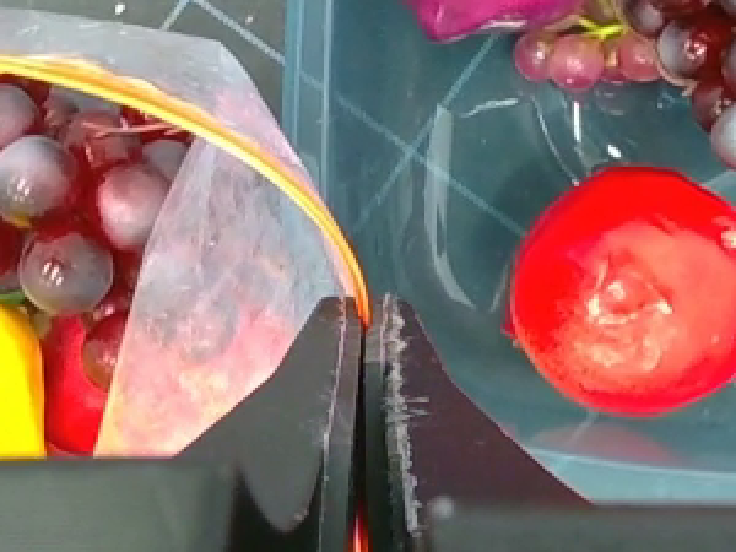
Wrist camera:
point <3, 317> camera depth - 25.4 cm
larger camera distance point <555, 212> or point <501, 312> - Point <501, 312>
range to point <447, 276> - 34.9 cm
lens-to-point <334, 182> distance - 28.8 cm
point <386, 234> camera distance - 35.2 cm
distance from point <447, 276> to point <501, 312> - 2.3 cm
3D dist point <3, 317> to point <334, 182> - 10.0 cm
